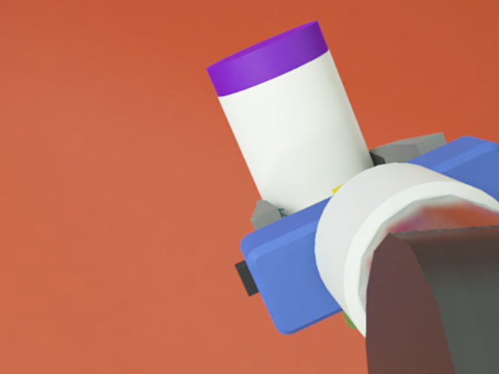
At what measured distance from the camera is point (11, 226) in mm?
1596

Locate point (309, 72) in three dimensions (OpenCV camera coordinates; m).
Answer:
(0.028, -0.053, 0.321)

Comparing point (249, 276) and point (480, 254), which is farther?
point (249, 276)

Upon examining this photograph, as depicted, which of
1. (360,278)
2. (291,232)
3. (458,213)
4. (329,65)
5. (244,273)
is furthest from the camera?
(329,65)

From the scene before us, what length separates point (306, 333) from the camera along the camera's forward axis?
146.5 centimetres

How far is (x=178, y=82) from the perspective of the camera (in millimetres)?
1847

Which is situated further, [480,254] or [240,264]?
[240,264]

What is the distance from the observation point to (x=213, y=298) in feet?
4.943

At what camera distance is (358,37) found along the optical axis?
6.402 feet

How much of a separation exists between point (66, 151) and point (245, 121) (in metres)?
1.457

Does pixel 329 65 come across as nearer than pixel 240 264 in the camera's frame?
No

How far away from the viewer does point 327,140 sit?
1.071 feet

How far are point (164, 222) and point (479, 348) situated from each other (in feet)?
4.974

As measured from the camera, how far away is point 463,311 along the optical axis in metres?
0.116

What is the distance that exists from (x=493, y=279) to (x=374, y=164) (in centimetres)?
23.9

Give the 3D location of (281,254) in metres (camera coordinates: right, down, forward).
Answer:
(0.012, 0.024, 0.248)

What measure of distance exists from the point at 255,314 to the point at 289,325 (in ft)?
4.114

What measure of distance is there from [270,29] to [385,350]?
1870 millimetres

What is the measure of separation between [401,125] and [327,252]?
1.604 meters

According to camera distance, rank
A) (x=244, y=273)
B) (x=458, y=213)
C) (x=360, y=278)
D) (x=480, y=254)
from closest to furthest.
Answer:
(x=480, y=254) < (x=458, y=213) < (x=360, y=278) < (x=244, y=273)

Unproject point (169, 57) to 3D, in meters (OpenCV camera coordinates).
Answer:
(-0.219, -0.356, 1.896)

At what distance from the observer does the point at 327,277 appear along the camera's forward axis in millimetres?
234

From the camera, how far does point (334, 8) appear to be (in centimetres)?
201.2
